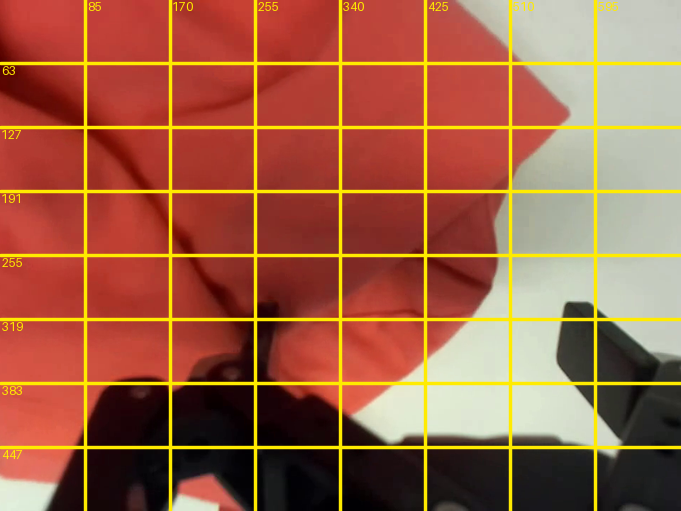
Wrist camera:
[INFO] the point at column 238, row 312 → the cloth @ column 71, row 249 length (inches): 2.0
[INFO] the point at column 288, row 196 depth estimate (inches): 6.0
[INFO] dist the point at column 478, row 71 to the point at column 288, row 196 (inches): 2.5
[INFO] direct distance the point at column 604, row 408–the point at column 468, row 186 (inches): 2.7
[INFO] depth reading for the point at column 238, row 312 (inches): 6.4
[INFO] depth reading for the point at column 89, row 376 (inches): 6.1
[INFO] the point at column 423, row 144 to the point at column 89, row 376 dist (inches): 4.8
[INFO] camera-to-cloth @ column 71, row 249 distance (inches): 5.8
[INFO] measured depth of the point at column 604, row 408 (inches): 5.4
